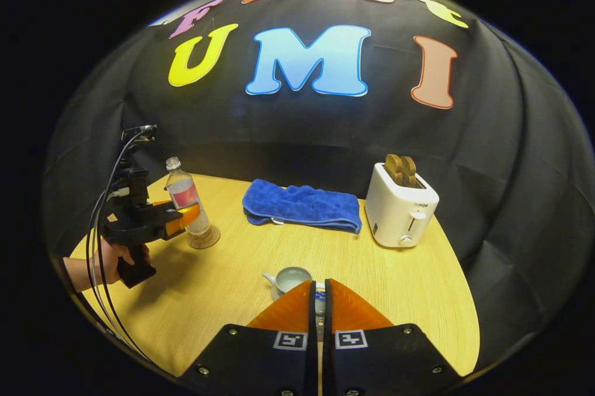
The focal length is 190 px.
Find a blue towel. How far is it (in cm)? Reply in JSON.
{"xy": [319, 207], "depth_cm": 50.1}
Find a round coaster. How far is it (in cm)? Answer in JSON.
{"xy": [202, 241], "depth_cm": 38.0}
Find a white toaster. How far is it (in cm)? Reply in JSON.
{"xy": [399, 206], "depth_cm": 36.1}
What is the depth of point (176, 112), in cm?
49.2
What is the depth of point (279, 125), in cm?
52.1
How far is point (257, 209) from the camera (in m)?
0.48
